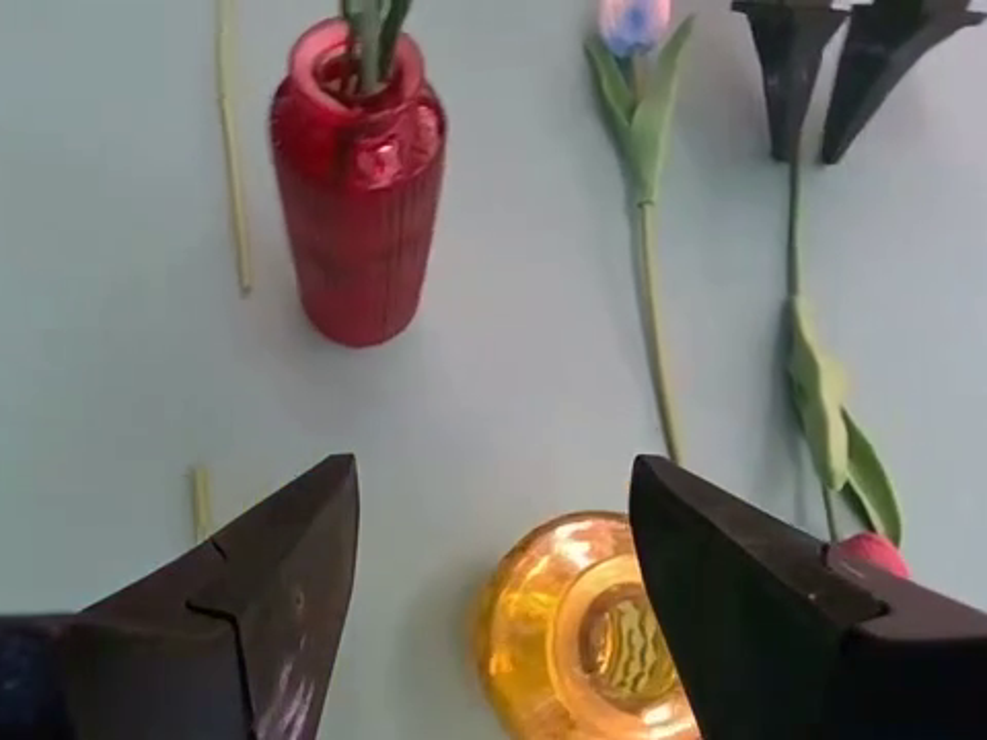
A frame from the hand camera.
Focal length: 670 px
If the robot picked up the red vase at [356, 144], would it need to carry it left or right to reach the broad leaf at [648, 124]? right
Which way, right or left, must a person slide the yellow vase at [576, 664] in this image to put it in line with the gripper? left
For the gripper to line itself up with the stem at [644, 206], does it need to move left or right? right
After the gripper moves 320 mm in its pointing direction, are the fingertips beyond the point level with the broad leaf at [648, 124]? yes
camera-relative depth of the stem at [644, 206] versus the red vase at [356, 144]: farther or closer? farther
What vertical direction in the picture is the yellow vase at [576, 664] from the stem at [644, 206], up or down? down
